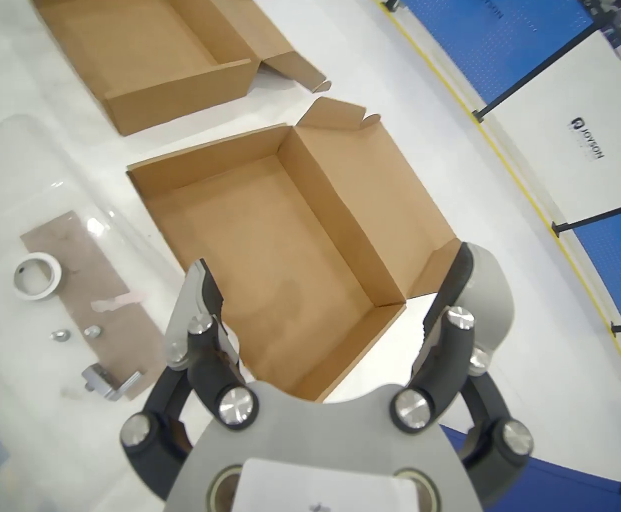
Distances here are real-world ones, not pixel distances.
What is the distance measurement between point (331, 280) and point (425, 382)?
31.6 cm

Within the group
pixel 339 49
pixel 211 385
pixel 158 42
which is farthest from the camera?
pixel 339 49

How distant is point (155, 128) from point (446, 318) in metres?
0.420

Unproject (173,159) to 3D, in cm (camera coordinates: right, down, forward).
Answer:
(-15.3, -11.0, 26.7)

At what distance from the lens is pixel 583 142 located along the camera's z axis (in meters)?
1.796

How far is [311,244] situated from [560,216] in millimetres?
3266

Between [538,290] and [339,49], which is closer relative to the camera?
[339,49]

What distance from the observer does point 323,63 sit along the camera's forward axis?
1609 mm

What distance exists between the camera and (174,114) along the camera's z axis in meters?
0.336

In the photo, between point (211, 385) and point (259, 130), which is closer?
point (211, 385)

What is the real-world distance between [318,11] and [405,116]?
110.4 centimetres

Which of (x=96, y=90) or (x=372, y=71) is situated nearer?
(x=96, y=90)

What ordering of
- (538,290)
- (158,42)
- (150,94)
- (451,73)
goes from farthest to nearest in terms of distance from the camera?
(451,73) → (538,290) → (158,42) → (150,94)

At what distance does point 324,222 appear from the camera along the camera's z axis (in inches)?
15.39

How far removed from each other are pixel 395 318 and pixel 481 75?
2.985m

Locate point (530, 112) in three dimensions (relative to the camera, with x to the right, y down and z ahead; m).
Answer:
(2.074, -1.350, 1.976)

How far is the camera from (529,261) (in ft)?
6.512

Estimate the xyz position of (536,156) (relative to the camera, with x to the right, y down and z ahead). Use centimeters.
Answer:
(227.6, -100.0, 214.7)

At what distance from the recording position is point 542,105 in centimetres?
187.7

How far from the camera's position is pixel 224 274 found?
318mm

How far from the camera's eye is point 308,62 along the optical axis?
0.404m

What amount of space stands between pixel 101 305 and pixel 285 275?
22.0 centimetres

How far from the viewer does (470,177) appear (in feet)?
6.438
